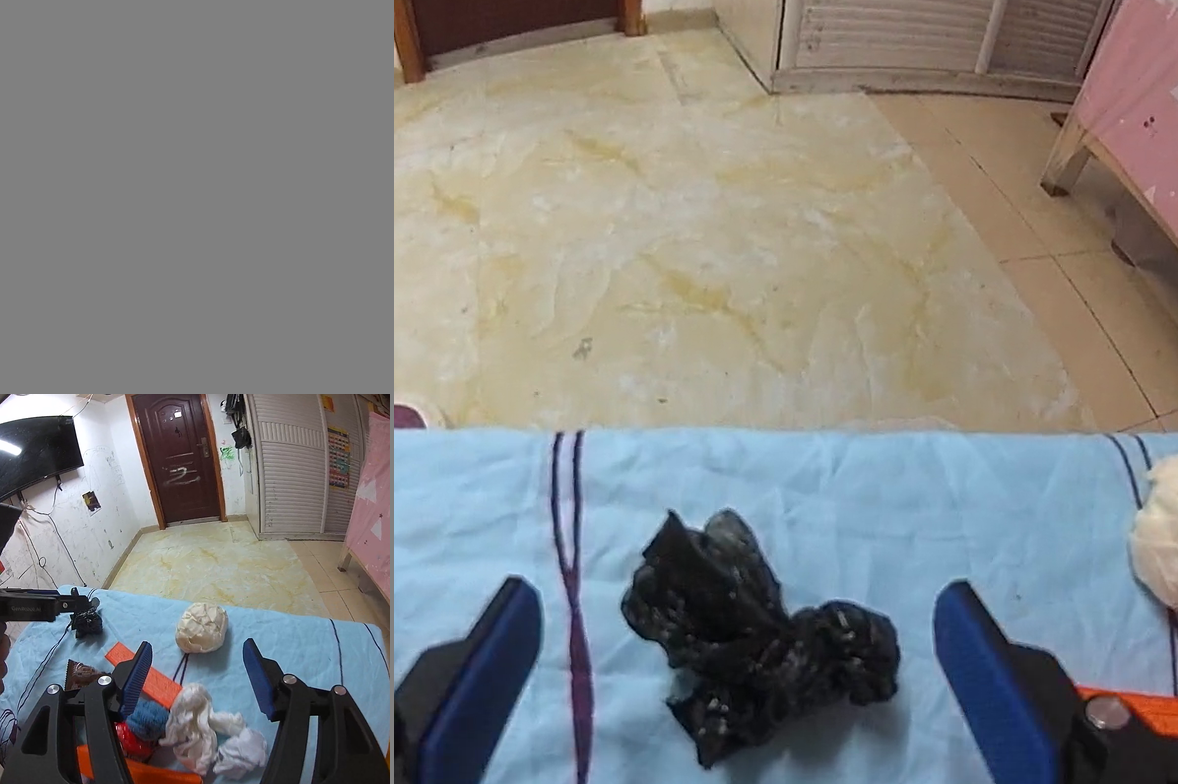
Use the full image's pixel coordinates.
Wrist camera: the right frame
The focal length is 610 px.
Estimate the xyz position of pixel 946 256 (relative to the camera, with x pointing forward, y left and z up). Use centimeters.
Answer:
(140.8, -38.7, 32.8)

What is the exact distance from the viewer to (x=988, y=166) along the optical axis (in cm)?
167.2

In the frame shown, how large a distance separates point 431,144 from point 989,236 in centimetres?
160.3

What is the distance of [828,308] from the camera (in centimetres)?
126.0

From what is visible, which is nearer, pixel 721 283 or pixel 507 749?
pixel 507 749

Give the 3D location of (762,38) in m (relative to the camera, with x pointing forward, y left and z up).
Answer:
(1.675, 0.054, 1.110)

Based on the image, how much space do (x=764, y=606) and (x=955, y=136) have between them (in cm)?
190.3

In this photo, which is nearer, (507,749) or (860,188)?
(507,749)

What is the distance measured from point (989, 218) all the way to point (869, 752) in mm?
1577

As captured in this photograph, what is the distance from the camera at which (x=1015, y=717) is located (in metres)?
0.078

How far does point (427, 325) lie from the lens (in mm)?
1121

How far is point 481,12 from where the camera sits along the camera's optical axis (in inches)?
65.34

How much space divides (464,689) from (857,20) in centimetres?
195.0

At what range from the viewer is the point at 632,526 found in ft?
0.565

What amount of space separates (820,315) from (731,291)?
19.0 centimetres

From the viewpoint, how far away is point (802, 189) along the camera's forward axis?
1479 millimetres

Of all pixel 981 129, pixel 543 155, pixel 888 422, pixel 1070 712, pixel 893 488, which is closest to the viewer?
pixel 1070 712

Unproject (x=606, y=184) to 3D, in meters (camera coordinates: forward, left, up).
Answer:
(1.415, 0.437, 0.526)

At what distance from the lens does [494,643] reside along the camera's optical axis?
0.087 meters

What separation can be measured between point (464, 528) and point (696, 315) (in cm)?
106.8

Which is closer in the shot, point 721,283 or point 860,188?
point 721,283

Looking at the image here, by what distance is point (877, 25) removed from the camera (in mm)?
1633

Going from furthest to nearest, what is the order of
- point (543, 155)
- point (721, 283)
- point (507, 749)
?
1. point (543, 155)
2. point (721, 283)
3. point (507, 749)
